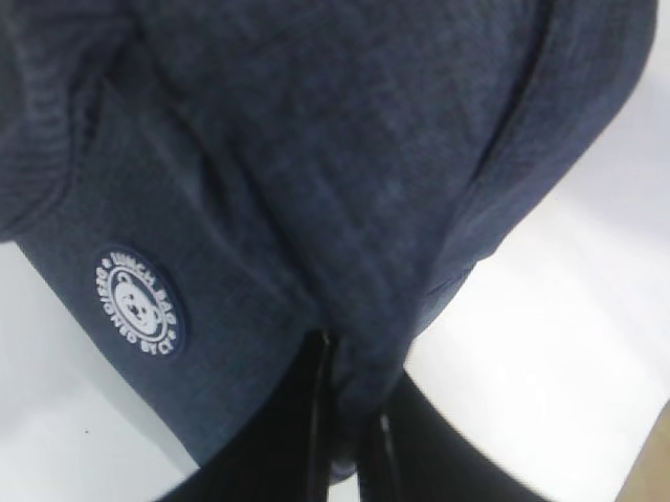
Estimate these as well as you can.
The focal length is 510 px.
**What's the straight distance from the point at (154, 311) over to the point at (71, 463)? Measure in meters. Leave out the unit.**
0.093

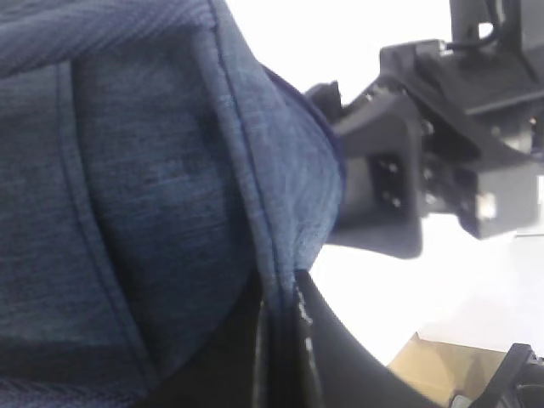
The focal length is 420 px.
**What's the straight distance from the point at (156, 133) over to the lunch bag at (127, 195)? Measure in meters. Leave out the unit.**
0.018

